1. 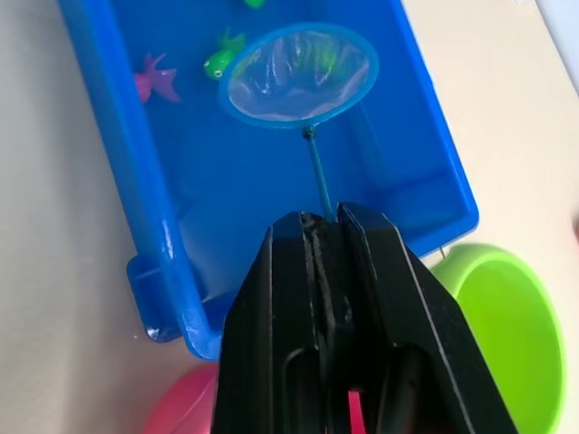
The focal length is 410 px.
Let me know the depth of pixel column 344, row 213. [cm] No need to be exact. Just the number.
8
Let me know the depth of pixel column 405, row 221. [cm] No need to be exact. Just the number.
27
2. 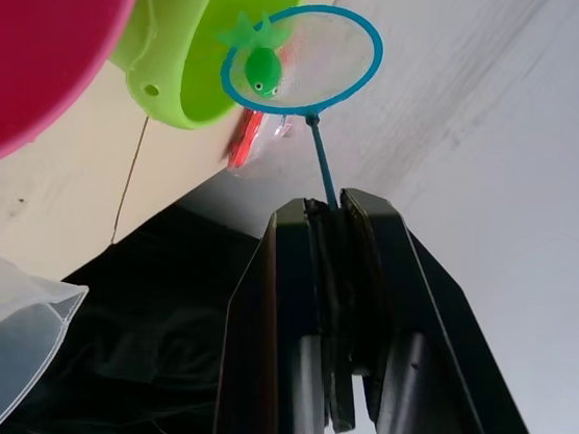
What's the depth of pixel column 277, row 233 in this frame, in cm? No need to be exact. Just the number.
7
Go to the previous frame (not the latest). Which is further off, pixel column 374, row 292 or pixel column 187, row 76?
pixel column 187, row 76
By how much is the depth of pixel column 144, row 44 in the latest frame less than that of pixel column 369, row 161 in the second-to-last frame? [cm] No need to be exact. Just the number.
11
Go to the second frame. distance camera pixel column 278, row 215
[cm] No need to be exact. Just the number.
8
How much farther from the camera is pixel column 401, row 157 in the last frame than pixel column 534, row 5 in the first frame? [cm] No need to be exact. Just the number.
24
